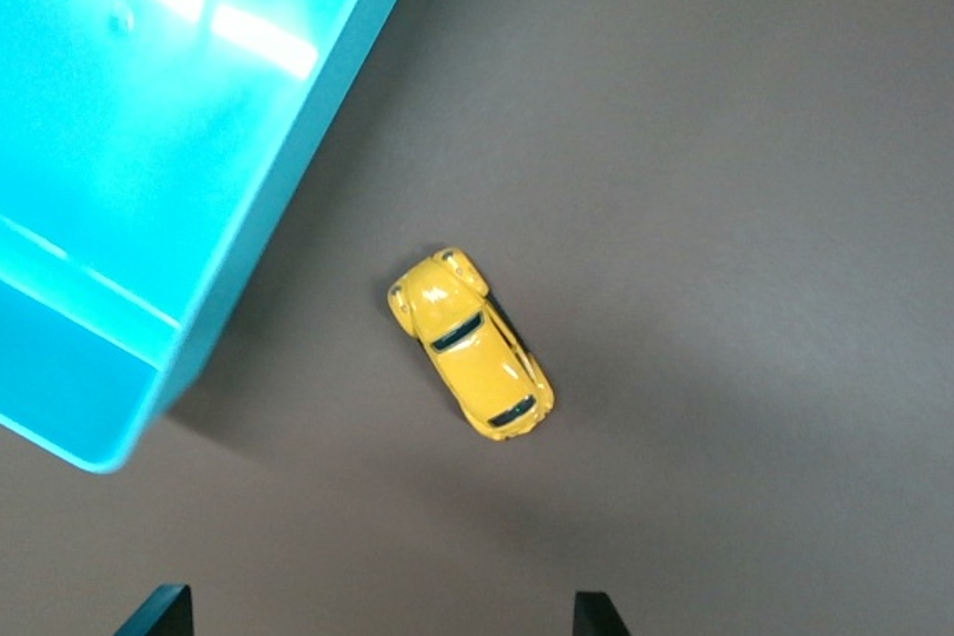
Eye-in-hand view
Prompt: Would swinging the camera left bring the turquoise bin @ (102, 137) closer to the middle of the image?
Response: yes

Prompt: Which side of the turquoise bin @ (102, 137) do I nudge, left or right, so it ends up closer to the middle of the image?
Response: left

